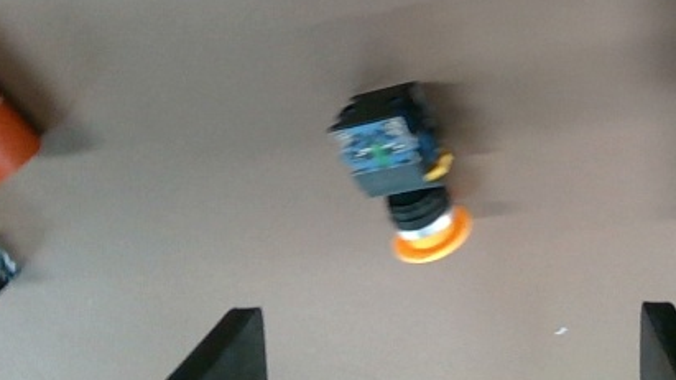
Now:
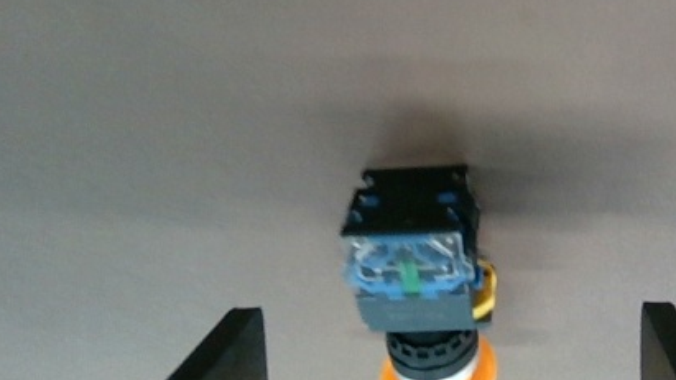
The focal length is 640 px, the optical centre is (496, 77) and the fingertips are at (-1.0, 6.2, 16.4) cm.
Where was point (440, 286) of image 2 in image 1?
[400, 157]
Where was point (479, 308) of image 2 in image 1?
[433, 172]
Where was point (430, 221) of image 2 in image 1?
[383, 113]
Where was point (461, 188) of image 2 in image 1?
[409, 94]
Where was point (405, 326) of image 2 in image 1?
[387, 190]
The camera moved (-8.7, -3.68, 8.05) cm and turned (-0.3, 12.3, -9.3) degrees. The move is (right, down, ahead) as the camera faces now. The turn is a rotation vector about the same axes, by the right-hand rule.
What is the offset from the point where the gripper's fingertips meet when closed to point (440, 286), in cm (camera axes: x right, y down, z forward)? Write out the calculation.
In image 1: (400, 157)
Lens distortion: small
With the camera's turn undone = (400, 157) rotated by (0.3, -12.3, 9.3) degrees = (241, 129)
Shift in x = 241 - 440 = -199 px
Pixels from centre = 241 - 496 = -255 px
Depth = (focal length × move right - pixels from centre × move ahead) / shift = (640 × (-8.7) - (-255) × 8.05) / (-199) = (-5568 - (-2052.75)) / (-199) = -3515.25 / (-199) = 17.7 cm
Right of the camera = (x - centre x) × depth / focal length = (440 - 496) × 17.7 / 640 = -1.5 cm
Down from the camera = (y - centre y) × depth / focal length = (286 - 77) × 17.7 / 640 = 5.8 cm
From the fingertips = (right, down, depth) - fingertips = (-1.5, 5.8, 17.7) - (-1.0, 6.2, 16.4) = (-0.5, -0.4, 1.3) cm
Would closing now pinch that exact spot? maybe
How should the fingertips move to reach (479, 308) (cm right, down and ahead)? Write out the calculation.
In image 1: (433, 172)
Lens distortion: small
With the camera's turn undone = (433, 172) rotated by (0.3, -12.3, 9.3) degrees = (274, 150)
Shift in x = 274 - 479 = -205 px
Pixels from centre = 274 - 496 = -222 px
Depth = (focal length × move right - pixels from centre × move ahead) / shift = (640 × (-8.7) - (-222) × 8.05) / (-205) = (-5568 - (-1787.1)) / (-205) = -3780.9 / (-205) = 18.4 cm
Right of the camera = (x - centre x) × depth / focal length = (479 - 496) × 18.4 / 640 = -0.5 cm
Down from the camera = (y - centre y) × depth / focal length = (308 - 77) × 18.4 / 640 = 6.6 cm
From the fingertips = (right, down, depth) - fingertips = (-0.5, 6.6, 18.4) - (-1.0, 6.2, 16.4) = (0.5, 0.4, 2.0) cm
Would closing now pinch that exact spot? no
